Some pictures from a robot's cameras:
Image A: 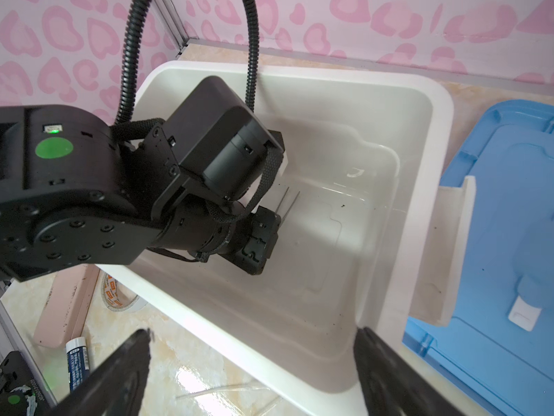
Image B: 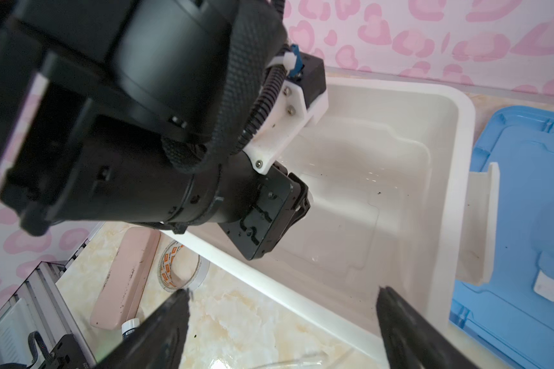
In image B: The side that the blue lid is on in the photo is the right.
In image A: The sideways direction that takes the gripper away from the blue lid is left.
